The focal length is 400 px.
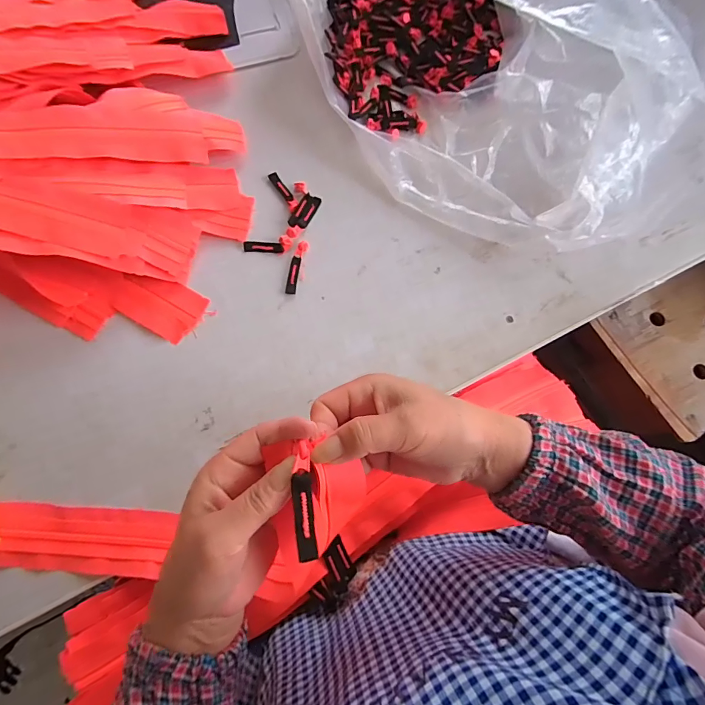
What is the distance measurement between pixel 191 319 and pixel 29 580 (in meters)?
0.303

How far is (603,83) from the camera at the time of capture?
503 millimetres

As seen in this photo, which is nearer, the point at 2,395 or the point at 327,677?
the point at 327,677

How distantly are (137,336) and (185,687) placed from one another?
1.113ft

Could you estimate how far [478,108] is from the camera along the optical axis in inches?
20.49

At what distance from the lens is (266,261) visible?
0.474 meters

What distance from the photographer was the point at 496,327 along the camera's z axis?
0.461 metres

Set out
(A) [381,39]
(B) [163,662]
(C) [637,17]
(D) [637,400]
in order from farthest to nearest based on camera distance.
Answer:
(D) [637,400] → (A) [381,39] → (C) [637,17] → (B) [163,662]

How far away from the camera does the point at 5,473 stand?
42.0cm

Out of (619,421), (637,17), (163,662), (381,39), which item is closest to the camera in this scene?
(163,662)

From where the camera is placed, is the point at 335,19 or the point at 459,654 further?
the point at 335,19

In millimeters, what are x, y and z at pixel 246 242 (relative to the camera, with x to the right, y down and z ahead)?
(-127, -132, 478)

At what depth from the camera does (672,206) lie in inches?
19.02

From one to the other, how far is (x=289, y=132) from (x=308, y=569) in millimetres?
532

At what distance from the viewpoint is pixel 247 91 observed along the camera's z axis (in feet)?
1.748

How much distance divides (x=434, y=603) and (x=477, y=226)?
396 millimetres

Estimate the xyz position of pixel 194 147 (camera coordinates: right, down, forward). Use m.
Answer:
(-0.186, -0.242, 0.471)

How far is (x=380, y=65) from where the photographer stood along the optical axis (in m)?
0.535

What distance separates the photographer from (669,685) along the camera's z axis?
0.176 m

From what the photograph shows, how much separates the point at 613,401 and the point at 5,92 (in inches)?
38.22

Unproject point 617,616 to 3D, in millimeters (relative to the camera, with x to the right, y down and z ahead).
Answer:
(141, 140, 212)

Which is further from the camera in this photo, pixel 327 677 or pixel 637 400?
pixel 637 400

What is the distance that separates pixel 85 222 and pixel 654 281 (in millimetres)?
645
